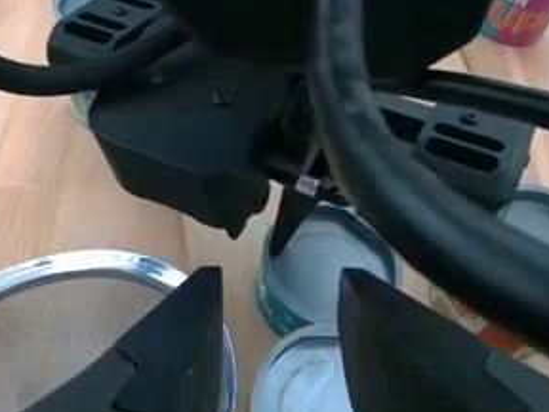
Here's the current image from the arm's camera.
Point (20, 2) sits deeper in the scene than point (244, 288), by 14.9 centimetres.
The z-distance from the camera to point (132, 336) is 7.6 centimetres.
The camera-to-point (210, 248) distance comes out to 32.8 centimetres.
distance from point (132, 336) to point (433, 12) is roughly 7.5 centimetres
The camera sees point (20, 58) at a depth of 42.9 centimetres.
